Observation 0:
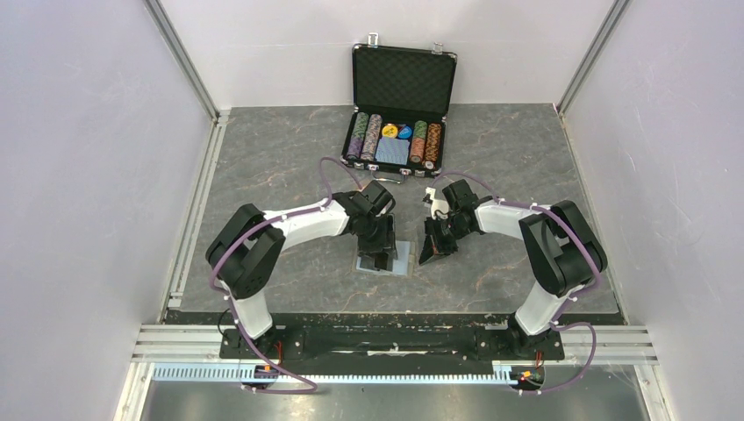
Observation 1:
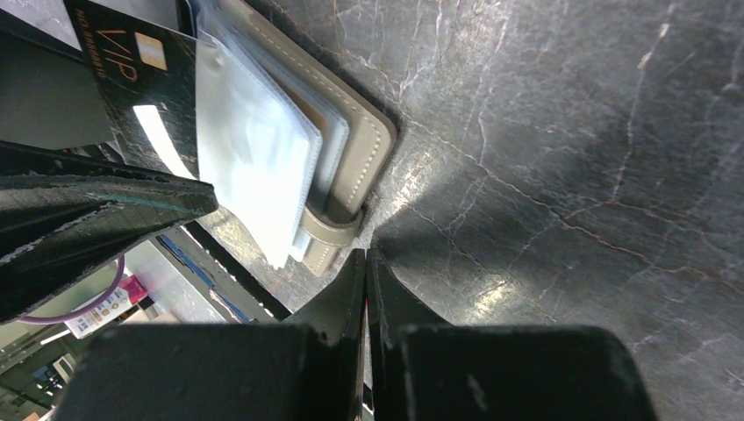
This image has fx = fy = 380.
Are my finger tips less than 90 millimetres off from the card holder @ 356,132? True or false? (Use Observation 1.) true
